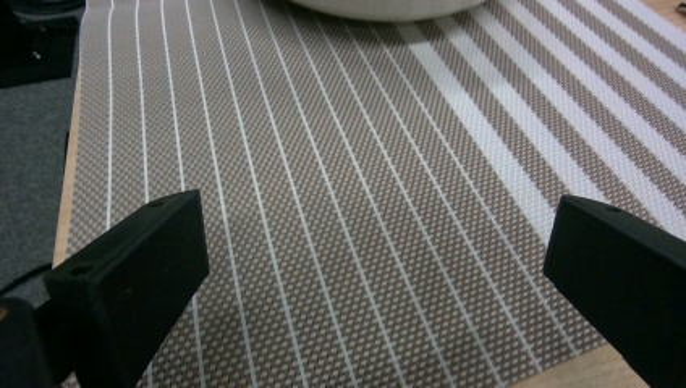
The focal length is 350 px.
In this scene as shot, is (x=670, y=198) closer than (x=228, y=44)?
Yes

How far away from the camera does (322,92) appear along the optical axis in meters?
0.16

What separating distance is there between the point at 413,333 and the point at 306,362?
32 mm

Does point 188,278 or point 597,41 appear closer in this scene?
point 188,278

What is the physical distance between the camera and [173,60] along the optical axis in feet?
0.54

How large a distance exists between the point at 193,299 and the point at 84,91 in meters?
0.11

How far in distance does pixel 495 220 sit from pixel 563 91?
0.273 ft

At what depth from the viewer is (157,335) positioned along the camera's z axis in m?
0.07

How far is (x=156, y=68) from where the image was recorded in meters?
0.16

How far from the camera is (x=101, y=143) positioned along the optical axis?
140mm

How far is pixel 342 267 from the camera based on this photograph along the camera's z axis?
0.11 meters

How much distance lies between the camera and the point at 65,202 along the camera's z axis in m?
0.12

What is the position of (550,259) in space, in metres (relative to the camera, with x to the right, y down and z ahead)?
(0.053, 0.016, 0.088)

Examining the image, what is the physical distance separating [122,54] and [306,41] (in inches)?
3.50

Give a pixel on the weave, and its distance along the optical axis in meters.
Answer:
(348, 201), 0.127 meters

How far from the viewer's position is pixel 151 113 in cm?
14.8

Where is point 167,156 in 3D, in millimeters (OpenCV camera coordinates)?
(-69, -15, 136)

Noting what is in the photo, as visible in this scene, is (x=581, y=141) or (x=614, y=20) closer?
(x=581, y=141)
